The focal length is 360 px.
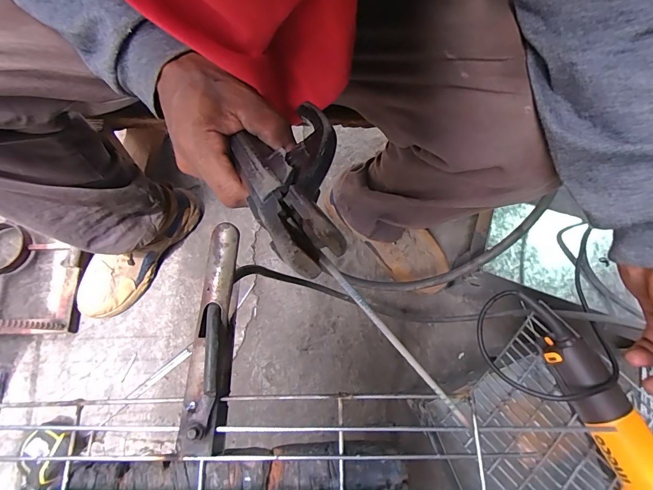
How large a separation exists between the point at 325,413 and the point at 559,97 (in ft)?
1.849

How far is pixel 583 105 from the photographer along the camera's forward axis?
23.2 cm

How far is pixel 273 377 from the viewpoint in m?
0.636

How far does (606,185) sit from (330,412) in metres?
0.534

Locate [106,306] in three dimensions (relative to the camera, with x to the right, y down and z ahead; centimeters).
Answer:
(-39.3, 10.9, 63.9)

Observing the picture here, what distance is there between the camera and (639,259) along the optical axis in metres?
0.229

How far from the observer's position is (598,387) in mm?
412

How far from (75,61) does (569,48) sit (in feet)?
1.230

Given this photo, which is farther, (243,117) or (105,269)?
(105,269)

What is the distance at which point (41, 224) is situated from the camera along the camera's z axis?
1.487 feet

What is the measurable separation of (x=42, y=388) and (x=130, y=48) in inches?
25.18

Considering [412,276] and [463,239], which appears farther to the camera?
[463,239]

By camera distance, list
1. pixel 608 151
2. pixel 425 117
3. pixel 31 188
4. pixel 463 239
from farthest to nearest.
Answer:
pixel 463 239 > pixel 31 188 > pixel 425 117 > pixel 608 151

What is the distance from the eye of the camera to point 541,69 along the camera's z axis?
25.5 cm

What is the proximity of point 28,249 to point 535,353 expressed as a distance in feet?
2.935

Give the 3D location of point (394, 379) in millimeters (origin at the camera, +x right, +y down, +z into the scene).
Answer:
(120, 236, 629)

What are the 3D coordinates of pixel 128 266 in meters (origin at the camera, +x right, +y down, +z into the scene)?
(-0.352, 0.038, 0.636)

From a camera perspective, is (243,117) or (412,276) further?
(412,276)

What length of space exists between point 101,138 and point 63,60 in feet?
0.640

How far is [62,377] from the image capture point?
24.81 inches

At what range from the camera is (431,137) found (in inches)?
12.50

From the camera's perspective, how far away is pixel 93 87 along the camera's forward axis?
1.032ft

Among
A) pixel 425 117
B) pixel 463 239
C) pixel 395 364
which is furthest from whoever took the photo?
pixel 463 239
